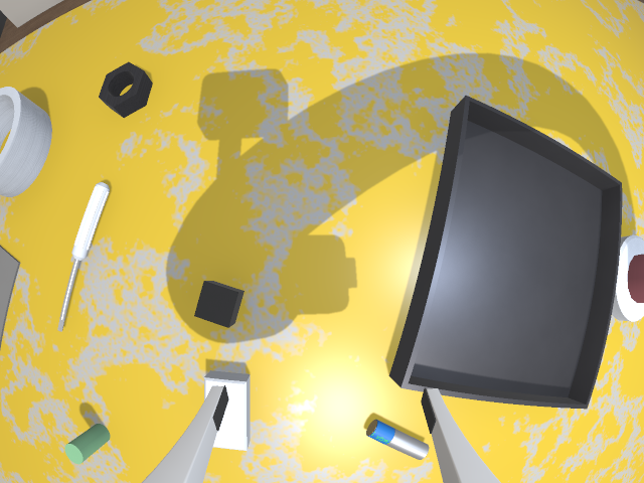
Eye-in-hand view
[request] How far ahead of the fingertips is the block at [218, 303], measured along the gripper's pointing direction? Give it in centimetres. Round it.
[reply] ~8 cm
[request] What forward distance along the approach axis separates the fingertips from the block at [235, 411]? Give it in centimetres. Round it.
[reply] ~5 cm
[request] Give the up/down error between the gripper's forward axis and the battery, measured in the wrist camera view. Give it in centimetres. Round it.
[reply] 11 cm down
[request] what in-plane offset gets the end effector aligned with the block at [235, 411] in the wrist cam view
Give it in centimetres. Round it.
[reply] 6 cm left, then 7 cm down
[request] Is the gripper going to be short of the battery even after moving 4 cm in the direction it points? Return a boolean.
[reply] true
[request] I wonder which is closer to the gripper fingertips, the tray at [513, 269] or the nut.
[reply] the tray
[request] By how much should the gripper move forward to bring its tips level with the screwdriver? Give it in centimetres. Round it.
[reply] ~10 cm
